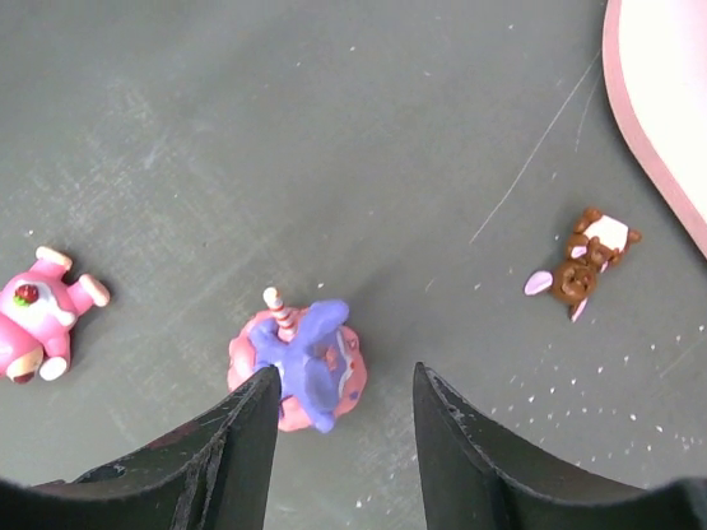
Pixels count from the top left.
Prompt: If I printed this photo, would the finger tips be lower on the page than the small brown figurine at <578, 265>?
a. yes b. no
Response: a.

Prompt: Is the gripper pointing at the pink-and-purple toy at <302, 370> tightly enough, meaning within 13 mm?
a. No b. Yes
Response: a.

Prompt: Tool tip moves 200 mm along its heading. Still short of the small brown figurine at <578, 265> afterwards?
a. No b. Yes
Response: a.

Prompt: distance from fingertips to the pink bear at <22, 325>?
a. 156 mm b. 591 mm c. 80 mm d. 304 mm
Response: a.

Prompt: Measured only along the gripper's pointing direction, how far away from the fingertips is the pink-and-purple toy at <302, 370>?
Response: 17 mm

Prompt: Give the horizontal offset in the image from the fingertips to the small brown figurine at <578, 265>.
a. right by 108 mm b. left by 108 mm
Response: a.

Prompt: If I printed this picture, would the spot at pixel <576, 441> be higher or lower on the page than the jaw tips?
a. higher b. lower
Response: b.

